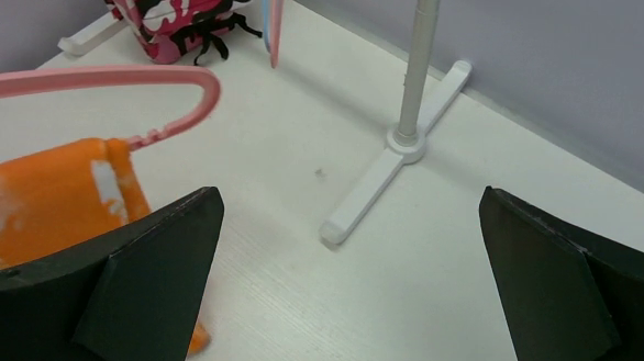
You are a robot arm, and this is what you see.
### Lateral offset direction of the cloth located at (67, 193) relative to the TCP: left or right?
left

